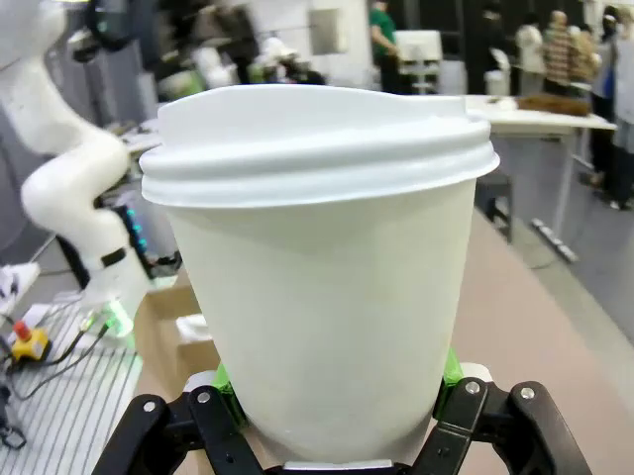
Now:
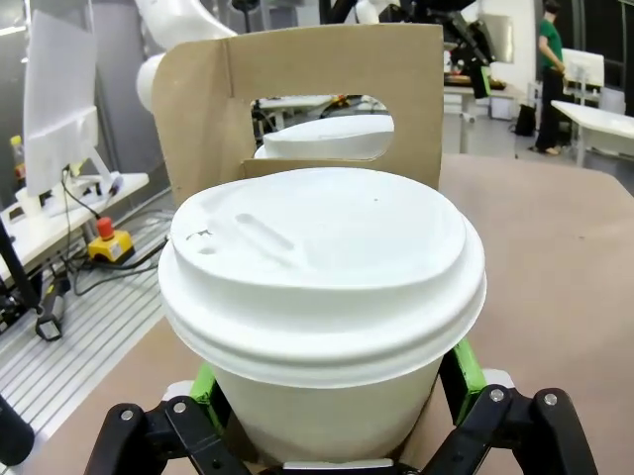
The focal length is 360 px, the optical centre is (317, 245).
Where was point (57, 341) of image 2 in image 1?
[25, 447]
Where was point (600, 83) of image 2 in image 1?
[438, 57]
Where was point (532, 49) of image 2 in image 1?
[366, 39]
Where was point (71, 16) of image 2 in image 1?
out of view
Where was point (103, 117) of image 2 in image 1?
out of view
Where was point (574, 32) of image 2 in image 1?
[407, 12]
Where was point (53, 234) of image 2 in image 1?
out of view
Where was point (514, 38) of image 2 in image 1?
[347, 29]
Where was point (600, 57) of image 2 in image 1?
[435, 33]
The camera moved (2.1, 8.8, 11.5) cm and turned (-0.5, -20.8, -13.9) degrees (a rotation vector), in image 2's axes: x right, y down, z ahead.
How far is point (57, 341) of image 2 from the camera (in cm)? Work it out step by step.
In image 1: (25, 447)
Lens distortion: too large to triangulate
Estimated depth ≈ 50.6 cm
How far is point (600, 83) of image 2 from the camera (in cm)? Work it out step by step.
In image 1: (438, 57)
Lens distortion: too large to triangulate
Estimated depth ≈ 341.6 cm
